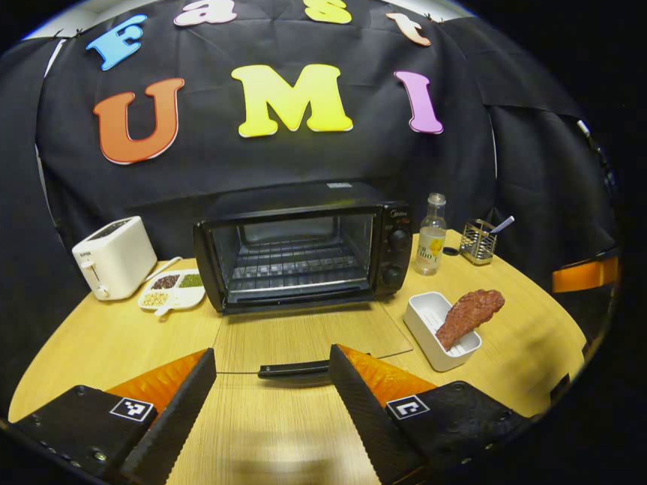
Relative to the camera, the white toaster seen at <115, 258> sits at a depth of 35.8 centimeters.
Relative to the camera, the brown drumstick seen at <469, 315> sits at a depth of 28.2 centimeters.
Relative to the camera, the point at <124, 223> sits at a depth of 45.6 centimeters.
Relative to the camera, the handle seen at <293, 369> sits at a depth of 23.0 centimeters.
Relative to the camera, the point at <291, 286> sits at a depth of 39.7 centimeters.
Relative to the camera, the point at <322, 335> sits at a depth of 34.4 centimeters.
